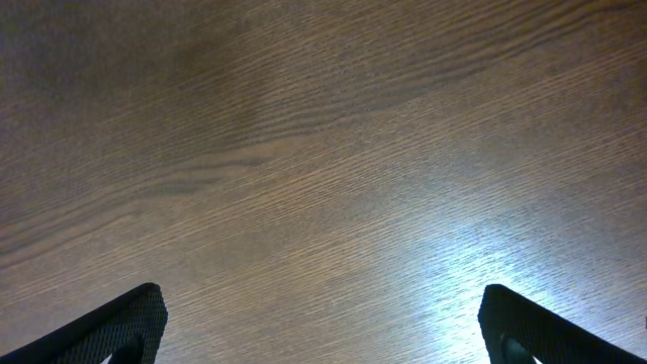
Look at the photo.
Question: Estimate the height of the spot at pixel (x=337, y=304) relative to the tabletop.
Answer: About 0 millimeters

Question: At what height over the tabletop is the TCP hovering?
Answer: About 145 millimeters

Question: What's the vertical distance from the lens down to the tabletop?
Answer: About 235 millimeters

